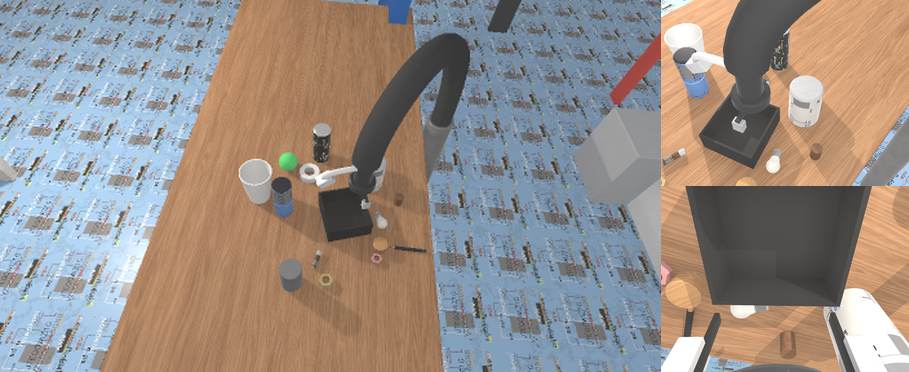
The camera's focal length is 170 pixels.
distance pixel (772, 314) to the cylinder at (687, 289): 121 mm
depth at the pen at (689, 322): 250 mm
larger camera distance the can at (871, 324) or the bulb at (746, 310): The bulb
range to pixel (772, 314): 260 mm
real distance the pen at (689, 322) to the can at (871, 324): 242 mm
distance from the bin at (778, 241) to the bulb at (746, 310): 95 mm
straight-line distance pixel (868, 289) to pixel (754, 319): 171 mm
